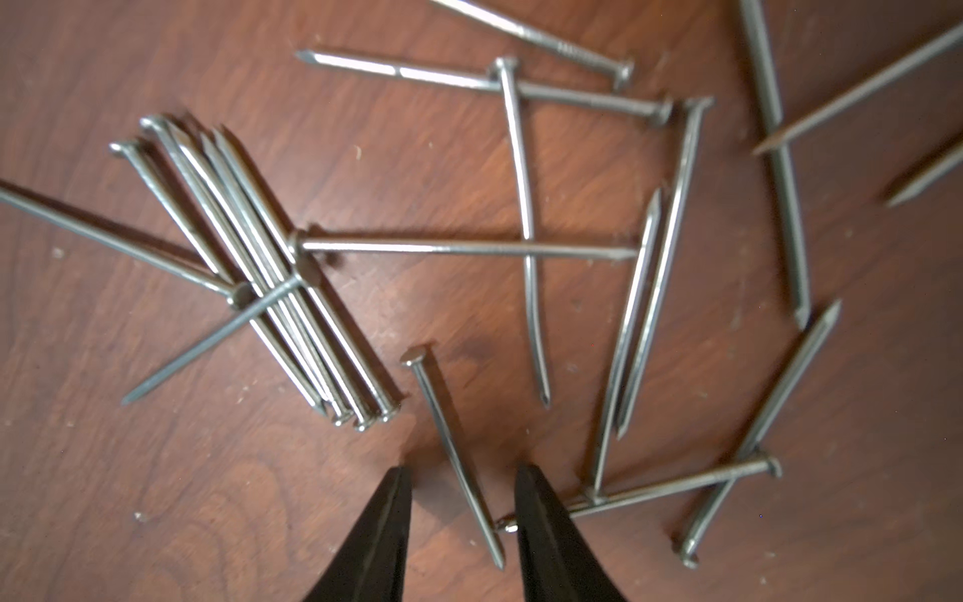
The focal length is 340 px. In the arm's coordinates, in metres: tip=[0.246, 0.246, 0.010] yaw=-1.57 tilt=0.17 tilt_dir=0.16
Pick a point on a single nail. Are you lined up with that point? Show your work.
Single nail: pixel (454, 453)
Where the gripper would land: (466, 488)
Gap right in the image ≈ -0.004 m
Gap up in the image ≈ 0.011 m
Image right, in the arm's axes = (cos(yaw), sin(yaw)) = (cos(-1.57), sin(-1.57)) = (0.001, -1.000)
Image up, in the arm's axes = (-sin(yaw), cos(yaw)) = (1.000, 0.001)
Move = gap right · image right + gap up · image up = -0.004 · (0.001, -1.000) + 0.011 · (1.000, 0.001) = (0.011, 0.004) m
Target = tip + move = (0.246, 0.246) + (0.011, 0.004) = (0.257, 0.250) m
Distance to move = √(0.011² + 0.004²) = 0.012 m
Lined up (within 0.02 m)? 0.012 < 0.02, so yes
